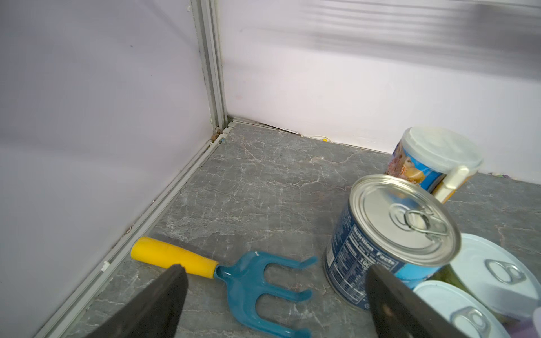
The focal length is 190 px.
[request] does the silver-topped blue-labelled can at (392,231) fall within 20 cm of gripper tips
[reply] Yes
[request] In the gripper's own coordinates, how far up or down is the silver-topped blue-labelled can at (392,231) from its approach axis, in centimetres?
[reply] 2.5 down
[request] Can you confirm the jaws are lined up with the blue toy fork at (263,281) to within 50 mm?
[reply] No
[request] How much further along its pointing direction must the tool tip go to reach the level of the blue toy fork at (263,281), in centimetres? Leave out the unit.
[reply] 7.8
